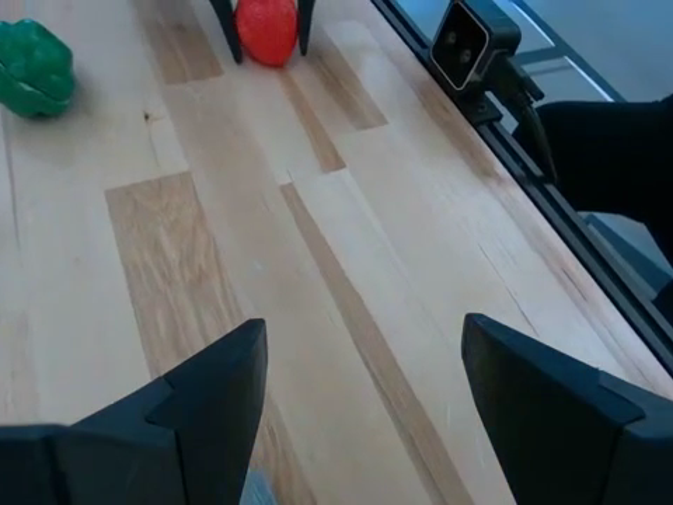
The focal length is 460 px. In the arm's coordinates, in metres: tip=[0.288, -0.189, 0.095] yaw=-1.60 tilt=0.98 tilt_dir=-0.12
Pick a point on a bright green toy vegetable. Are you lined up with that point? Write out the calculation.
Bright green toy vegetable: at (23, 56)
Spot straight below the gripper: (313, 441)
Error right in the image ≈ -0.162 m
Error up in the image ≈ 0.175 m
Image right, in the arm's axes = (cos(yaw), sin(yaw)) = (cos(-1.60), sin(-1.60)) = (-0.029, -1.000)
Image up, in the arm's axes = (-sin(yaw), cos(yaw)) = (1.000, -0.029)
Move = error right × image right + error up × image up = -0.162 × (-0.029, -1.000) + 0.175 × (1.000, -0.029) = (0.180, 0.157) m
Target = tip + move = (0.288, -0.189) + (0.180, 0.157) = (0.468, -0.032) m
Length of the move = √(0.180² + 0.157²) = 0.239 m
Lined up (within 0.02 m)? 0.239 ≥ 0.02, so no
